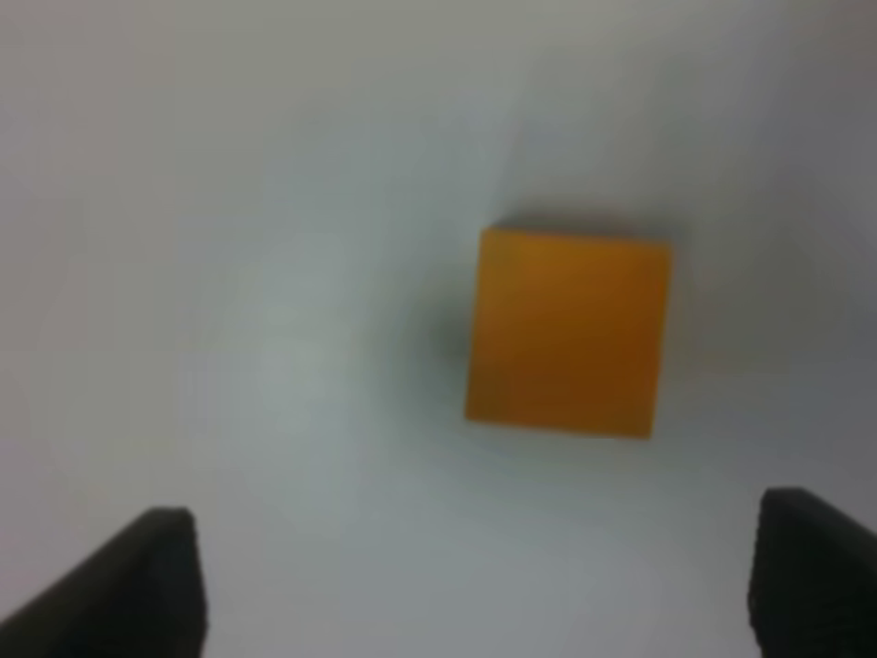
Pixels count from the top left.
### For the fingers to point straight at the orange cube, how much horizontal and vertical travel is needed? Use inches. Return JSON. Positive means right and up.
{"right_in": 1.0, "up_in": 0.2}

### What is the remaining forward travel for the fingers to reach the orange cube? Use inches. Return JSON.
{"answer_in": 2.4}

